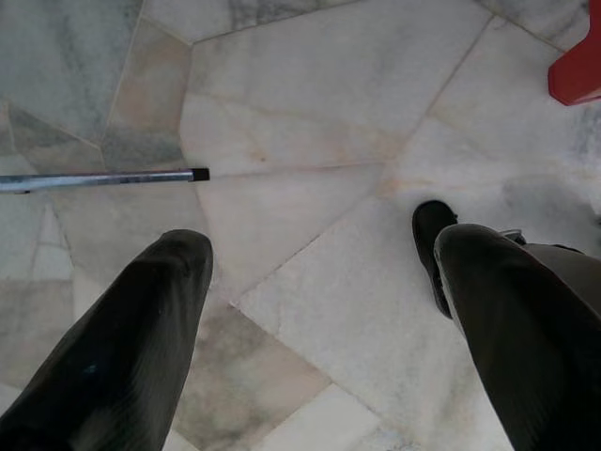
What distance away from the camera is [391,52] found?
1.970 feet

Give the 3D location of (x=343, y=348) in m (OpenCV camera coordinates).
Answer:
(0.071, 0.218, 0.673)

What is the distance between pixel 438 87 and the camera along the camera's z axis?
59.5 cm

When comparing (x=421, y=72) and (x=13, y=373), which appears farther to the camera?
(x=13, y=373)

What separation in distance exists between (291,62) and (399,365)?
548 mm

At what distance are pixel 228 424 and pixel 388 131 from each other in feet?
2.055

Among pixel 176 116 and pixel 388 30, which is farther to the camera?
pixel 176 116

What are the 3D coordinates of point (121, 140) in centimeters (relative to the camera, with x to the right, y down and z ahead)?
(-34.4, -16.0, 71.5)

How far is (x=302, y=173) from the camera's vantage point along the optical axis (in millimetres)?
653

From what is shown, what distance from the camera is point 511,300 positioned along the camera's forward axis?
7.0 cm

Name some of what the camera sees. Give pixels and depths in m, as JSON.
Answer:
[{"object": "thin metal rod", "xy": [103, 178], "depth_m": 0.554}]

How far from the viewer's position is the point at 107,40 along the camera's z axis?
693 millimetres

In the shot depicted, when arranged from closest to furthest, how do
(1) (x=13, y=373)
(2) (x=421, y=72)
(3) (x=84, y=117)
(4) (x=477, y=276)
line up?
(4) (x=477, y=276)
(2) (x=421, y=72)
(3) (x=84, y=117)
(1) (x=13, y=373)

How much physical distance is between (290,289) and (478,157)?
0.382 m

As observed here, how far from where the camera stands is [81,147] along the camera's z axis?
735 millimetres

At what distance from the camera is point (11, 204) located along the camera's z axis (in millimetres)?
790

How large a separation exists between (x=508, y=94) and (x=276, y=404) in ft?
2.180

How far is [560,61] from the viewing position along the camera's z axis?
0.536m
